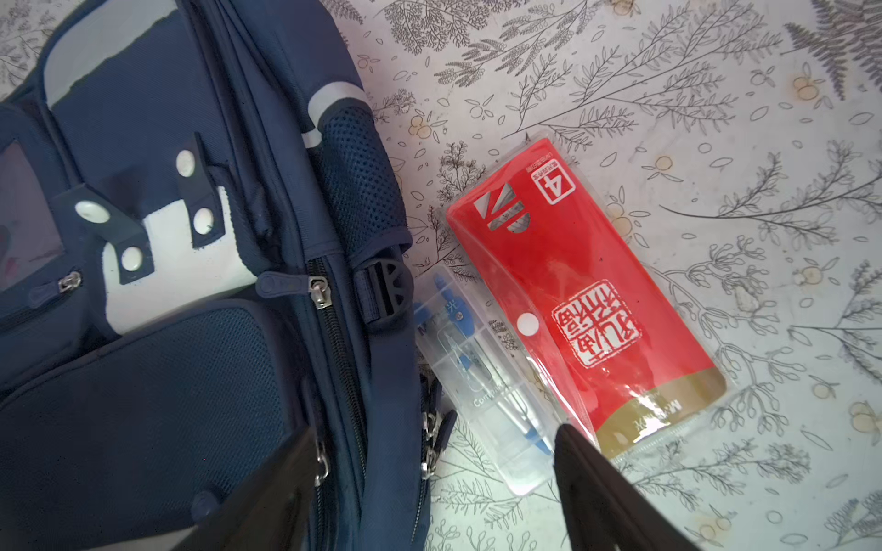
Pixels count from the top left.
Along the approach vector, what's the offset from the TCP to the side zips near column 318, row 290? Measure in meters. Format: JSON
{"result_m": 0.055}
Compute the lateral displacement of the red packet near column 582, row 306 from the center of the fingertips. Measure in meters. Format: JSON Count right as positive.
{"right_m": 0.085}
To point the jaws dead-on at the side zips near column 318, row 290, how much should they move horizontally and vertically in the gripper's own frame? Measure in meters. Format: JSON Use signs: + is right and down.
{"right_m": -0.049, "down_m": -0.019}
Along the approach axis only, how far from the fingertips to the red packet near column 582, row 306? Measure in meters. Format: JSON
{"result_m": 0.085}
